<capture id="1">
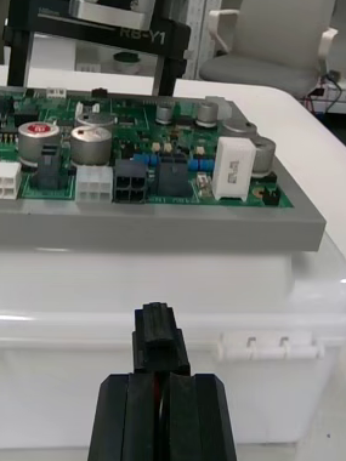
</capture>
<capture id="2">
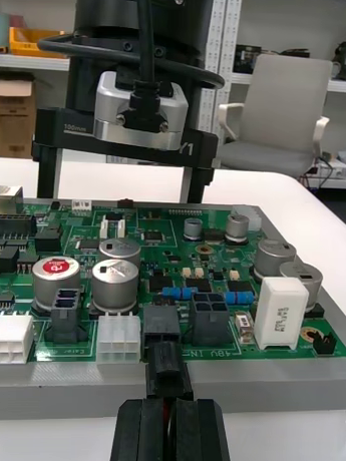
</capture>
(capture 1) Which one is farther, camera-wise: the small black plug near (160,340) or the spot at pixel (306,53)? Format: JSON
{"value": "spot at pixel (306,53)"}

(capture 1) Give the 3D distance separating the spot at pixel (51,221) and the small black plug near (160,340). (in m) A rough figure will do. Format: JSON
{"value_m": 0.08}

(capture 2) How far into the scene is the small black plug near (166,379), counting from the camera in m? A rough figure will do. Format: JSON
{"value_m": 0.11}

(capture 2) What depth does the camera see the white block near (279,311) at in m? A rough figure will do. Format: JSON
{"value_m": 0.13}

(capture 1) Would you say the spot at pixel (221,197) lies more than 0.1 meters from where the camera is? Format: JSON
{"value": true}

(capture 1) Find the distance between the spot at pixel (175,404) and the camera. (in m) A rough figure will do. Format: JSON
{"value_m": 0.10}

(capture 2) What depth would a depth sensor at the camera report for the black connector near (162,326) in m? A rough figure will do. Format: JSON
{"value_m": 0.13}

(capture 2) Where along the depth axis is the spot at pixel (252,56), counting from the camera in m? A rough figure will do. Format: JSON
{"value_m": 2.33}

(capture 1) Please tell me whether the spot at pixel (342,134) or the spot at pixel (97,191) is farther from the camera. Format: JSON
{"value": "spot at pixel (342,134)"}

